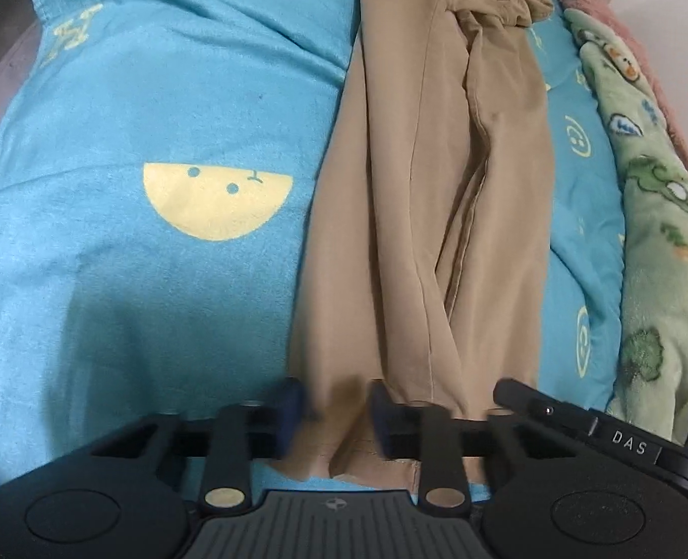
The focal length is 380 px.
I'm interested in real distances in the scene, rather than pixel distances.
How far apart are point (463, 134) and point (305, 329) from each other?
0.179m

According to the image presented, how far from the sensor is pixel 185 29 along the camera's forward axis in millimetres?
169

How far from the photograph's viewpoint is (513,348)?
0.219m

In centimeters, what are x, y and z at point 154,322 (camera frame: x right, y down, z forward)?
(-7.9, 1.7, 14.2)

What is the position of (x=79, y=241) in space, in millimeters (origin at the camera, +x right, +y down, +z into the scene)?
(-112, -18, 131)

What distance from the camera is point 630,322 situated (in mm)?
413

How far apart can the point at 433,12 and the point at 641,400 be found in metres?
0.499

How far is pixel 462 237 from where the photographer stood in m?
0.212

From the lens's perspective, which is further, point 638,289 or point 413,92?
point 638,289

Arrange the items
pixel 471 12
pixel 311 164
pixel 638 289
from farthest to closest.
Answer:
pixel 638 289 → pixel 471 12 → pixel 311 164

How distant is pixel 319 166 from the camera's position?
0.636 feet

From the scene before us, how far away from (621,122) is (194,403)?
79.1 centimetres

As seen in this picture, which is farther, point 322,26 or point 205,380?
point 322,26

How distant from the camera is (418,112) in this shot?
221 millimetres

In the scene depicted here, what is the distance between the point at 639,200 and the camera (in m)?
0.476

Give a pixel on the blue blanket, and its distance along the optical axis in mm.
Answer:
(131, 259), 142 mm

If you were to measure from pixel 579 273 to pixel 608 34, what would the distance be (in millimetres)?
645

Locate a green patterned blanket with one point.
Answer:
(655, 208)

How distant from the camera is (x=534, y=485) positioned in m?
0.058
